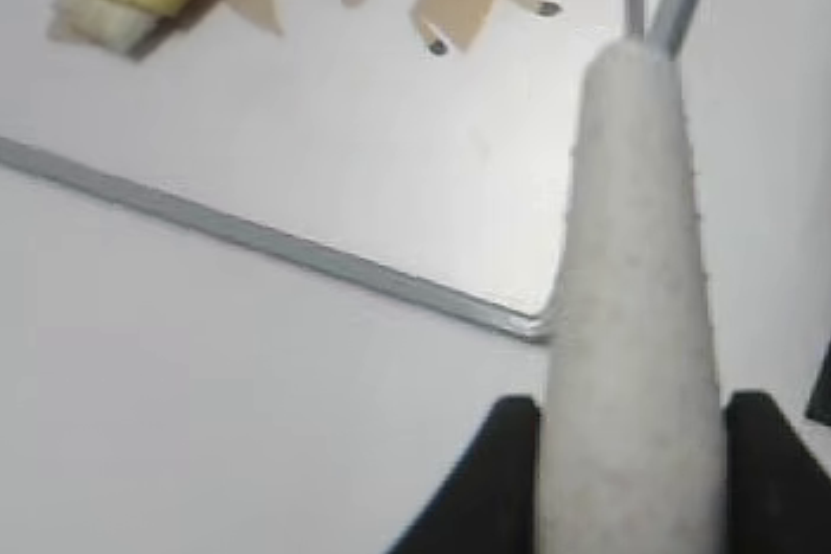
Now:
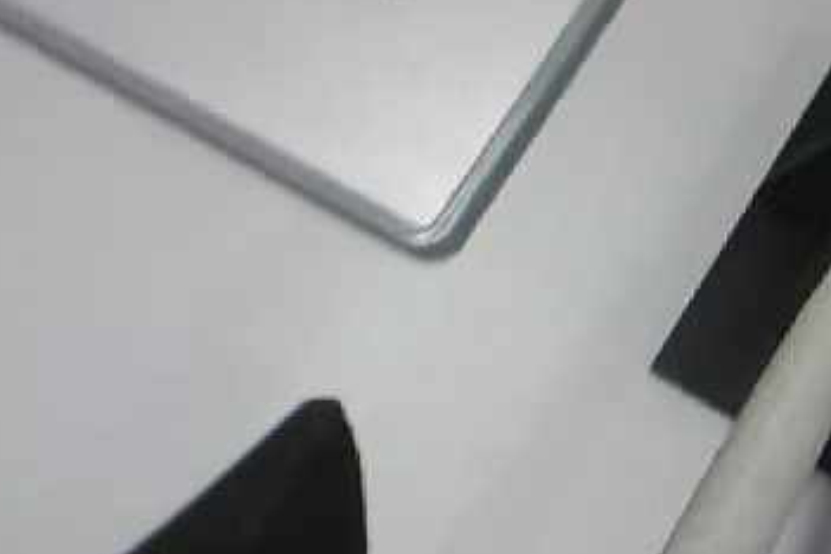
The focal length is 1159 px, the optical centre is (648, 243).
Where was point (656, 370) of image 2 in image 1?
[812, 418]
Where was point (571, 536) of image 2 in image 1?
out of view
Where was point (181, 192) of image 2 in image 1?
[293, 318]
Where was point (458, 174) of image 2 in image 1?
[562, 242]
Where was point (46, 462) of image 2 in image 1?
out of view
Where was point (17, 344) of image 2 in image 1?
[178, 503]
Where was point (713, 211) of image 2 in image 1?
out of view
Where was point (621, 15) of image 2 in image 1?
[700, 20]
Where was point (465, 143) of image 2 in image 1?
[562, 207]
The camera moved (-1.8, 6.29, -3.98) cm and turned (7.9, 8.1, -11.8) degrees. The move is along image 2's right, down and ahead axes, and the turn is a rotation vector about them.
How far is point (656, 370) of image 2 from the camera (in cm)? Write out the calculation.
Match in image 1: (812, 418)
Lens distortion: small
Without the rotation = (812, 418) rotated by (-7.9, -8.1, 11.8) degrees = (594, 597)
Shift in y = 597 - 370 = 227 px
Pixels from centre = 597 - 243 = 354 px
Depth = (focal length * move down - pixels from centre * move ahead) / shift = (1159 * 6.29 - 354 * (-3.98)) / 227 = (7290.11 - (-1408.92)) / 227 = 8699.03 / 227 = 38.3 cm
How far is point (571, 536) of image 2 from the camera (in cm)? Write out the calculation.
Match in image 1: out of view, so can't triangulate
Depth: about 37.3 cm
